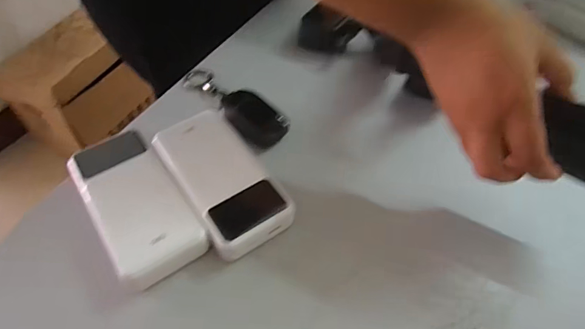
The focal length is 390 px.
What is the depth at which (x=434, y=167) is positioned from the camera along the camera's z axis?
0.38 meters

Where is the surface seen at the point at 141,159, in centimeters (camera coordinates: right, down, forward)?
(-13.5, -0.5, 35.2)

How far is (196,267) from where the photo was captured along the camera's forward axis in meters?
0.31

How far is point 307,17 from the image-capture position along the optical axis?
476 mm

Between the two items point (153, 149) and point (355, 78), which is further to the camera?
point (355, 78)

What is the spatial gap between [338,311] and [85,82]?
3.560 feet

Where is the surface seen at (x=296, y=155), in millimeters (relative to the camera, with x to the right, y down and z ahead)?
(4, -9, 381)

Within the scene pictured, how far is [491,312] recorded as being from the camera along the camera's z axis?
0.956 feet

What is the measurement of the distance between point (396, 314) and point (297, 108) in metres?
0.22

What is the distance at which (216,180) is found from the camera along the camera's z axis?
0.34m

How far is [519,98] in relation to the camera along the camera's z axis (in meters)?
0.26

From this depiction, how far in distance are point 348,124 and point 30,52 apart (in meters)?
1.25

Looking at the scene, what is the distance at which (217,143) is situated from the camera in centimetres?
36.3

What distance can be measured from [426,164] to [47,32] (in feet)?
4.35

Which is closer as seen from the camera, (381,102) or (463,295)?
(463,295)

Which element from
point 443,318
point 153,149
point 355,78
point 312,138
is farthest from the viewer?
point 355,78

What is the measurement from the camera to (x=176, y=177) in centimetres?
33.3

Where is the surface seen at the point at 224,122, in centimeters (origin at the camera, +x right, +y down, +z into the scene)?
(-6.6, -4.1, 38.1)

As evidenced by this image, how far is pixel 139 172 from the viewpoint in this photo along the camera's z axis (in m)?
0.35

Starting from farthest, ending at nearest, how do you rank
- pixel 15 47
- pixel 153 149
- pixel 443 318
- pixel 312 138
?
pixel 15 47 > pixel 312 138 > pixel 153 149 > pixel 443 318

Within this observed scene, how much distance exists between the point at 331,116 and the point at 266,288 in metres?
0.19

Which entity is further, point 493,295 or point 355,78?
point 355,78

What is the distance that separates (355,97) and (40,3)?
1215 mm
